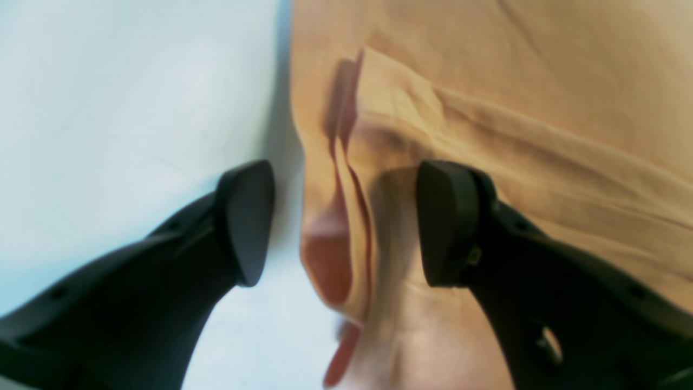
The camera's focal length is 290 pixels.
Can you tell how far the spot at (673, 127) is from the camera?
130mm from the camera.
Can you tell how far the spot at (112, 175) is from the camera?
115mm from the camera.
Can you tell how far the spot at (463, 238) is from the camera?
78mm from the camera.
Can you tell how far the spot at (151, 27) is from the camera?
113mm from the camera.
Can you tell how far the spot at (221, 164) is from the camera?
121mm from the camera.
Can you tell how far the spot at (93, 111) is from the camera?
113mm from the camera.
